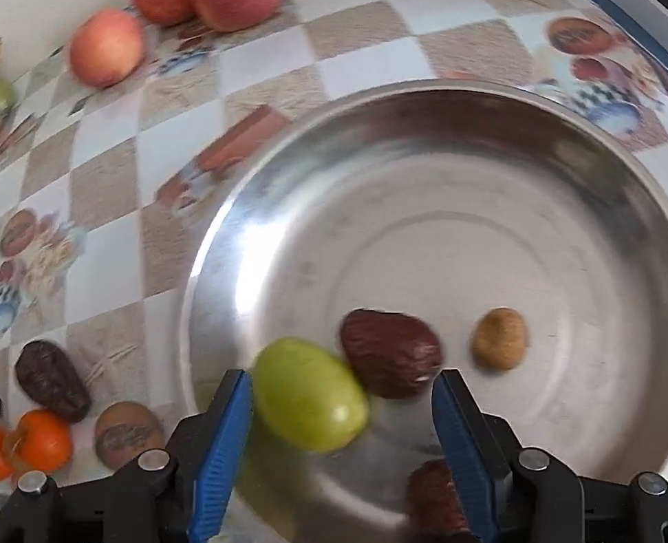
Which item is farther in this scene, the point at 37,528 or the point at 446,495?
the point at 446,495

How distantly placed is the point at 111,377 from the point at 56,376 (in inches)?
1.29

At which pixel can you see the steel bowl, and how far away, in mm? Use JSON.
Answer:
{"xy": [583, 184], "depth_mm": 175}

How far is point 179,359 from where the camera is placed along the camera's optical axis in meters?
0.165

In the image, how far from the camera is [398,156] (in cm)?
20.9

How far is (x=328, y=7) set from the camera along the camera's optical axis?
0.908ft

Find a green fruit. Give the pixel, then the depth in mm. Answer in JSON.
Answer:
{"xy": [311, 394], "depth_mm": 147}

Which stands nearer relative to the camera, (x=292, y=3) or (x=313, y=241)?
(x=313, y=241)

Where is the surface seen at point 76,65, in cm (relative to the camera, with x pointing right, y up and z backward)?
(-21.4, 17.0, -27.1)

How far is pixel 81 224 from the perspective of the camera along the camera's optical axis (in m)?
0.248

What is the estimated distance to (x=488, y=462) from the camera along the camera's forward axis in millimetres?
71

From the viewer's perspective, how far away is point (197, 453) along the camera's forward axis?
0.256 feet

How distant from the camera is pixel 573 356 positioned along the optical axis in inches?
6.34

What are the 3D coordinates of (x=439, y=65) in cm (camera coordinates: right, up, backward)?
(6.3, 12.3, -22.6)

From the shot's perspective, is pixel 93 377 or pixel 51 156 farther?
pixel 51 156

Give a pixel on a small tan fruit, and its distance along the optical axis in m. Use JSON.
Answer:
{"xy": [500, 339], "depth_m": 0.152}

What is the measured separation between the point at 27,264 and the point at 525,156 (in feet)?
1.079

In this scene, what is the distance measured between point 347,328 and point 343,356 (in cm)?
1.2

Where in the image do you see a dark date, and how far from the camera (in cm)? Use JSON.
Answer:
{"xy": [391, 353], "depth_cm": 15.4}

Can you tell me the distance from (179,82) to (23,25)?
0.302 meters

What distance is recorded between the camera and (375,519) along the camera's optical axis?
0.497 ft
